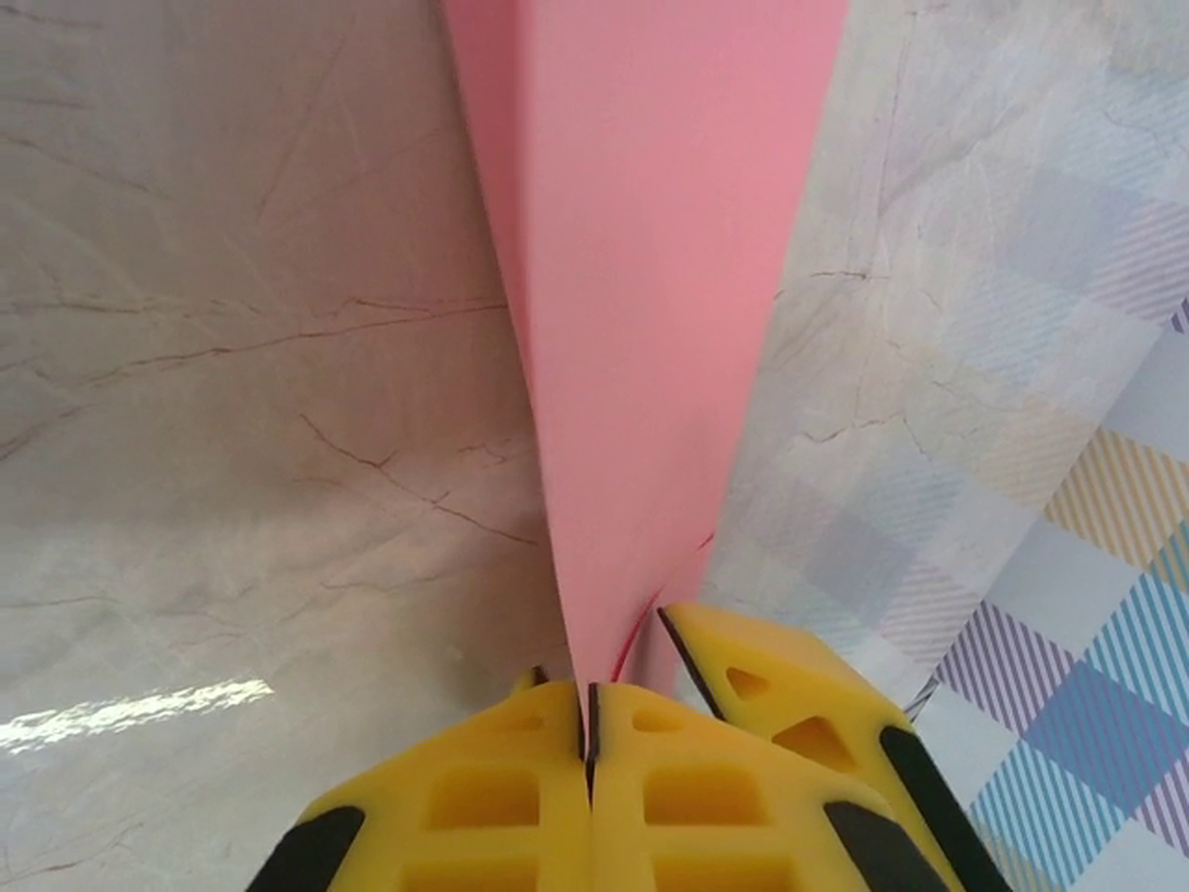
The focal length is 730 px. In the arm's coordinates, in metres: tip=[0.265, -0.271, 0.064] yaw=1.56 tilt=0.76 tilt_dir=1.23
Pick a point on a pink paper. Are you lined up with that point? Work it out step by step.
Pink paper: pixel (641, 131)
Spot straight below the gripper: (398, 533)
Offset right in the picture ≈ 0.050 m
Offset up in the picture ≈ 0.055 m
Picture right, in the arm's axes = (cos(yaw), sin(yaw)) = (cos(1.56), sin(1.56)) = (0.011, 1.000)
Picture up, in the arm's axes = (-sin(yaw), cos(yaw)) = (-1.000, 0.011)
Move = offset right · picture right + offset up · picture up = 0.050 · (0.011, 1.000) + 0.055 · (-1.000, 0.011) = (-0.054, 0.051) m
Goal = tip + move = (0.265, -0.271) + (-0.054, 0.051) = (0.211, -0.220) m
Distance to move = √((-0.054)² + 0.051²) = 0.074 m
Lined up (within 0.02 m)? 0.074 ≥ 0.02, so no
